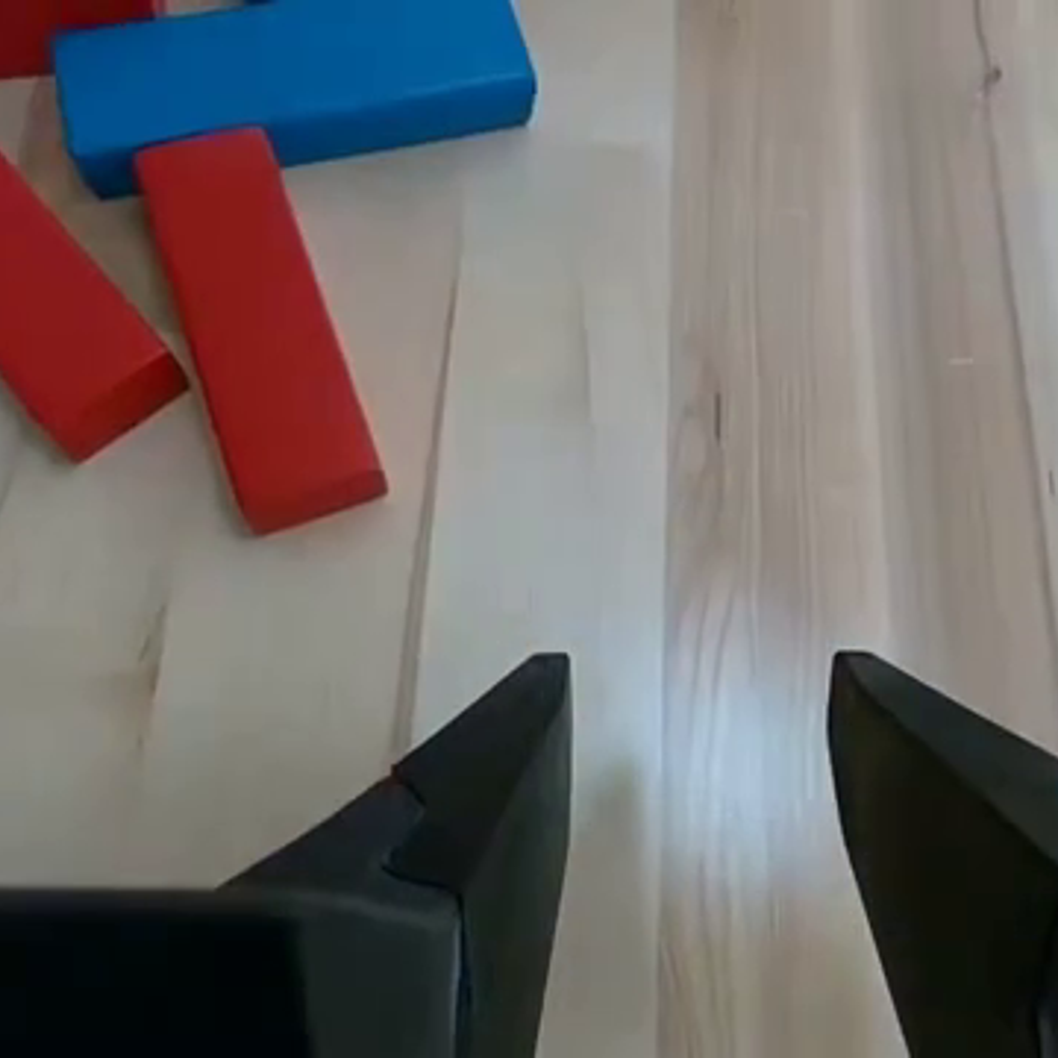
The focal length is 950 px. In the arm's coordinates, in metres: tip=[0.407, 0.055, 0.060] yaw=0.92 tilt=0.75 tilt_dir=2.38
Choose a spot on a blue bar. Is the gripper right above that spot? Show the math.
Blue bar: pixel (301, 83)
Where the gripper would land: (631, 773)
Error right in the picture ≈ -0.068 m
Error up in the picture ≈ 0.128 m
Picture right, in the arm's axes = (cos(yaw), sin(yaw)) = (cos(0.92), sin(0.92)) = (0.606, 0.796)
Picture up, in the arm's axes = (-sin(yaw), cos(yaw)) = (-0.796, 0.606)
Move = error right × picture right + error up × picture up = -0.068 × (0.606, 0.796) + 0.128 × (-0.796, 0.606) = (-0.143, 0.023) m
Target = tip + move = (0.407, 0.055) + (-0.143, 0.023) = (0.264, 0.078) m
Distance to move = √((-0.143)² + 0.023²) = 0.145 m
Lined up (within 0.02 m)? 0.145 ≥ 0.02, so no
